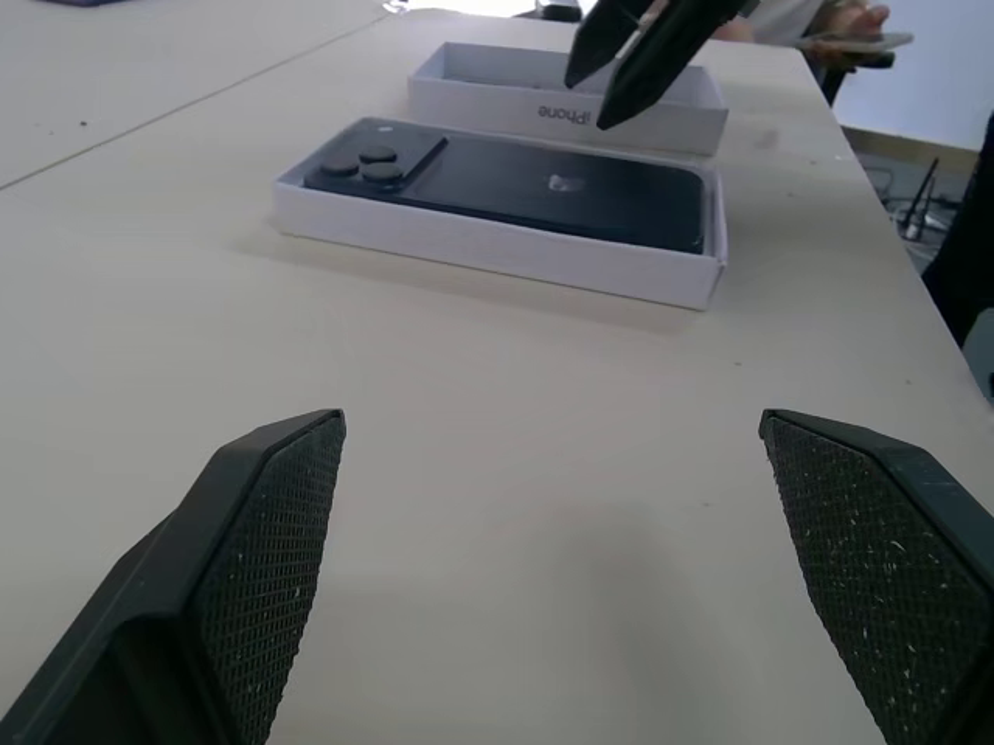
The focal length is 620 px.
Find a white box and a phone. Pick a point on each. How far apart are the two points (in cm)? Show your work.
White box: pixel (471, 86), depth ≈ 34.6 cm
Phone: pixel (409, 177), depth ≈ 23.7 cm
Gap in the image plane ≈ 9.0 cm
Depth gap = 34.6 - 23.7 = 10.9 cm
Straight-line distance = √(gap in the image plane² + depth gap²) = √(9.0² + 10.9²) = 14.1 cm
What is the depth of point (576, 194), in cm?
23.9
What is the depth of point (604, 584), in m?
0.126
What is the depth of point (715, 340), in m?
0.212
